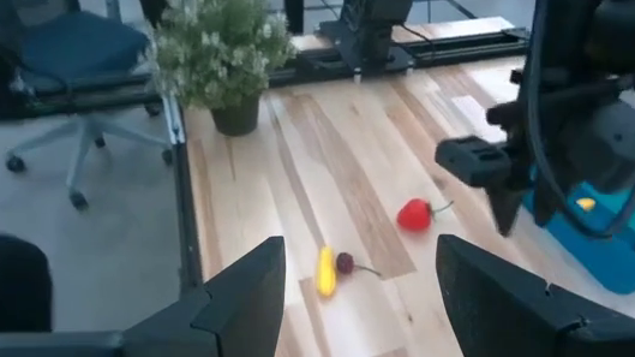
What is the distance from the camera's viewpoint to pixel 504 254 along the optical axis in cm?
46.1

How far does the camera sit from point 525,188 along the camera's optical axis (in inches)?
11.82

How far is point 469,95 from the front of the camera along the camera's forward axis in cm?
70.2

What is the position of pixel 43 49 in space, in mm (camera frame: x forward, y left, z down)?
(1410, 983, -462)

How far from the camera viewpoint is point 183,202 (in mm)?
502

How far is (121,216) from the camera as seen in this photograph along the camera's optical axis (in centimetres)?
157.1

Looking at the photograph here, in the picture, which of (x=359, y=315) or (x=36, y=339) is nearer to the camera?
(x=36, y=339)

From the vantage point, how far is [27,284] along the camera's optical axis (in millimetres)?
597

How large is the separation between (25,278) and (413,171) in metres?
0.61

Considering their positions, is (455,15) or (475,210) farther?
(455,15)

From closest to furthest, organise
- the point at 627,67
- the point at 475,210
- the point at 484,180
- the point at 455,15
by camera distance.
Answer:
the point at 627,67, the point at 484,180, the point at 475,210, the point at 455,15

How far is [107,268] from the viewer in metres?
1.40

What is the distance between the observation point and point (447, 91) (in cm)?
70.6

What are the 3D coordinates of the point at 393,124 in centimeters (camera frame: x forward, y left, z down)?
(63.3, -12.4, -8.8)

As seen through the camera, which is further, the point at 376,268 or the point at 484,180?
the point at 376,268

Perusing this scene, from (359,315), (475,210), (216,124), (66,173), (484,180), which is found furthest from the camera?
(66,173)

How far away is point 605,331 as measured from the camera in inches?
2.19

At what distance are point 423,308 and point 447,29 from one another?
0.68m

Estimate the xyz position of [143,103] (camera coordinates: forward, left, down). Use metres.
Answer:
(0.638, 0.283, -0.121)

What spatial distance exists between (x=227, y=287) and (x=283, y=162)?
49.0 cm

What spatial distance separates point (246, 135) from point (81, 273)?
115.0 cm

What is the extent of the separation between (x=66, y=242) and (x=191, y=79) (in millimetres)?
1339

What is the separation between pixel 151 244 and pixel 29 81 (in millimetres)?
980
